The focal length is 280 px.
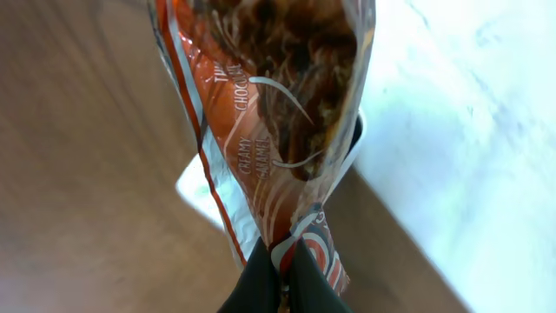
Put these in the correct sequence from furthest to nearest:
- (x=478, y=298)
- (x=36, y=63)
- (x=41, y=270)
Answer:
(x=478, y=298)
(x=36, y=63)
(x=41, y=270)

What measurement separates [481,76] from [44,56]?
305 millimetres

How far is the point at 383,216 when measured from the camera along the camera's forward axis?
0.30 meters

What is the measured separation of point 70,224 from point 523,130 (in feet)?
0.99

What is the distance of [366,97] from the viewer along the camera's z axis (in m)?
0.24

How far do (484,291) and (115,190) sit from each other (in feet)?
1.15

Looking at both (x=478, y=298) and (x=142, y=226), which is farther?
(x=478, y=298)

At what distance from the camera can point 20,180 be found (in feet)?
0.59

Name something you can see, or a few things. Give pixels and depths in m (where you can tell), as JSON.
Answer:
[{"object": "snack wrapper", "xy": [278, 130]}, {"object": "white scanner", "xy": [201, 193], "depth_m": 0.227}]

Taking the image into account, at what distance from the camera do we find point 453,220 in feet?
0.83

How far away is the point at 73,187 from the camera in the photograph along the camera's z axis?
0.630ft

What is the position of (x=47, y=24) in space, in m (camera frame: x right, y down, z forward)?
(-0.175, -0.100, 0.214)

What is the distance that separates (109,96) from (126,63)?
3.3cm

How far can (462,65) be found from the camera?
0.18 meters

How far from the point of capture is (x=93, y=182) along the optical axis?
7.81 inches

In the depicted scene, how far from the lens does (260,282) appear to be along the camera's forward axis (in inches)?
2.62

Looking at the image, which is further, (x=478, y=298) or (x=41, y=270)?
(x=478, y=298)

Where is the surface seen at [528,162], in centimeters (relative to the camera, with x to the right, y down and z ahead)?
(16.9, 0.5, 18.7)
